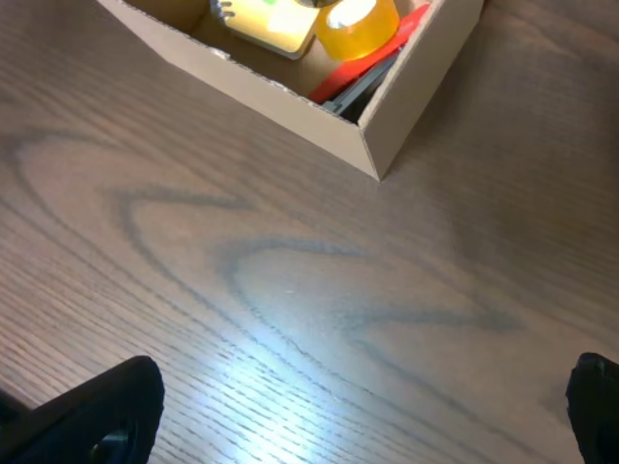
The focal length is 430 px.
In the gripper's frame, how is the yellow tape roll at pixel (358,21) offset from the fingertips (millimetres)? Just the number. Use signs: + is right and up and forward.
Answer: -2, 82, 215
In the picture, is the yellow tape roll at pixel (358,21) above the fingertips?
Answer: Yes.
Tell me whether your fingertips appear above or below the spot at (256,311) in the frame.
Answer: Below.
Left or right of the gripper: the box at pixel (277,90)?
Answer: left
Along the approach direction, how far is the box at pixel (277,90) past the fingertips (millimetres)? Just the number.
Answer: 140
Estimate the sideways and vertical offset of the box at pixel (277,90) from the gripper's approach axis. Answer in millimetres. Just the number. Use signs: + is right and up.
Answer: -40, 49
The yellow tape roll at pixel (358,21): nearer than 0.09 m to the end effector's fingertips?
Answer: No.
